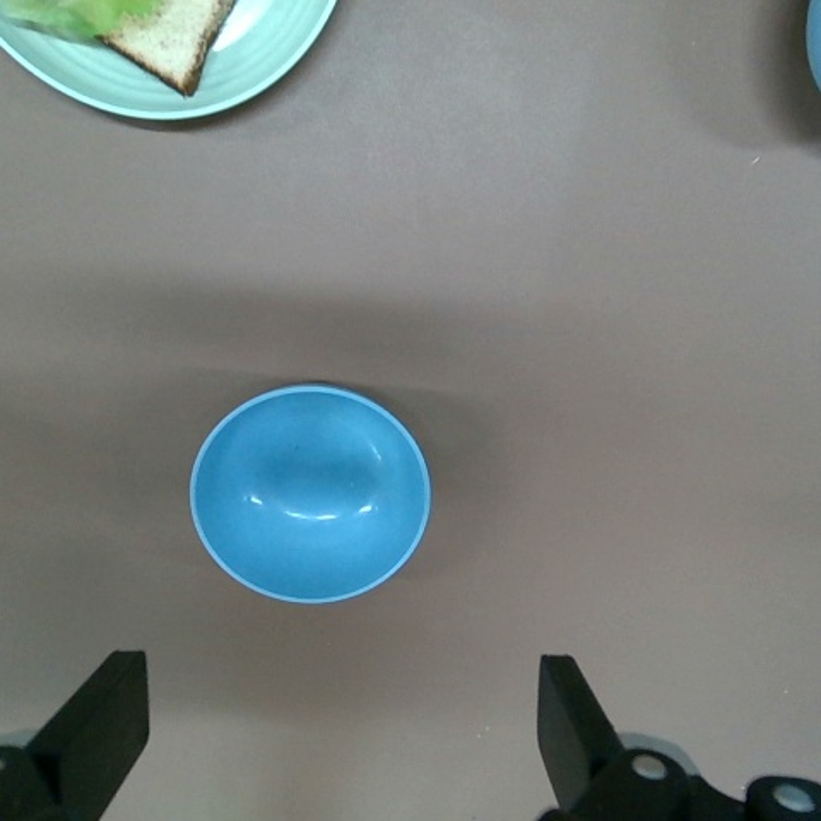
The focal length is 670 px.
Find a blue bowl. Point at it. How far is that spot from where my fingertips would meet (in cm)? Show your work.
Where the fingertips would meet: at (346, 668), depth ≈ 16.4 cm
Blue bowl: at (308, 488), depth ≈ 41.8 cm
Ahead = object depth − fingertip depth = 41.8 − 16.4 = 25.4 cm
Right of the fingertips ≈ -4.0 cm
Down from the fingertips ≈ -1.8 cm
Straight-line distance = √(ahead² + right² + down²) = √(25.4² + (-4.0)² + (-1.8)²) = 25.8 cm
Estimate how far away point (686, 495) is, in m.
0.448
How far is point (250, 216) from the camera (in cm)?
37.2
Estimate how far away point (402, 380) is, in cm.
41.0
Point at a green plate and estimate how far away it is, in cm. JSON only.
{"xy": [267, 35], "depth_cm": 33.4}
